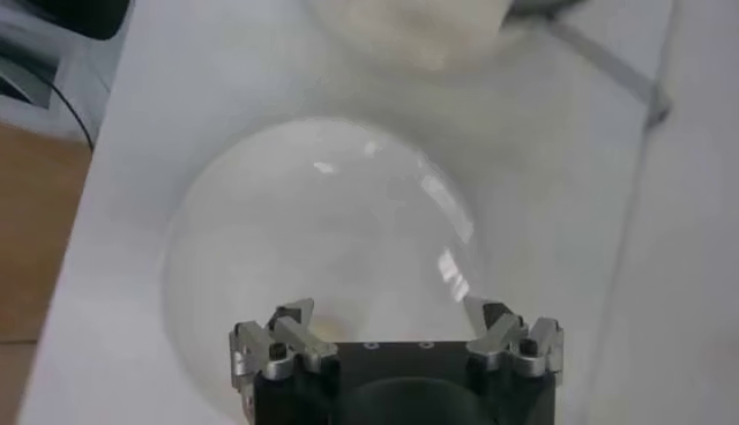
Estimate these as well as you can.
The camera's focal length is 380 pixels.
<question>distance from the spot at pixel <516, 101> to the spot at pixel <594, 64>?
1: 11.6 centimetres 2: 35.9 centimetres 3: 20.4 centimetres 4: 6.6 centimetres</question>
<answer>1</answer>
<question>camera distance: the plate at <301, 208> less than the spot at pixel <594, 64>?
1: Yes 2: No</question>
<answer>1</answer>
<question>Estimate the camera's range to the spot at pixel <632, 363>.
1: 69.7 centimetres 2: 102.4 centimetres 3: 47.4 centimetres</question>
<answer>3</answer>
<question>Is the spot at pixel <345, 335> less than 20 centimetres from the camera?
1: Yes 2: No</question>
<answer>2</answer>
